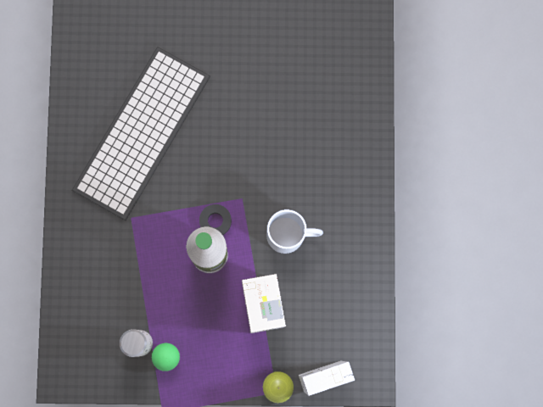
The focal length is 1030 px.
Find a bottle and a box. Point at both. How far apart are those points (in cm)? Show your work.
Bottle: pixel (207, 249), depth ~ 188.6 cm
Box: pixel (326, 377), depth ~ 196.5 cm
Offset in the image plane ~ 33.3 cm
Depth offset = 196.5 - 188.6 = 7.9 cm
Distance = sqrt(offset in the image plane**2 + depth offset**2) = sqrt(33.3**2 + 7.9**2) = 34.2 cm
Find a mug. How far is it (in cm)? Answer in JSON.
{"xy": [288, 231], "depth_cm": 216.1}
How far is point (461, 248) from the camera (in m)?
2.930
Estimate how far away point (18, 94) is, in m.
2.961
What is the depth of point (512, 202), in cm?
295.1
